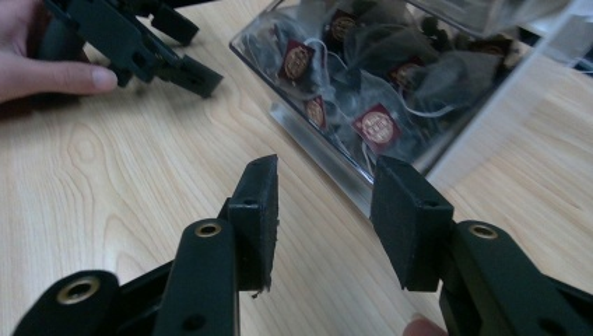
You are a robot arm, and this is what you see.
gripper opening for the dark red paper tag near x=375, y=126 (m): 0.016
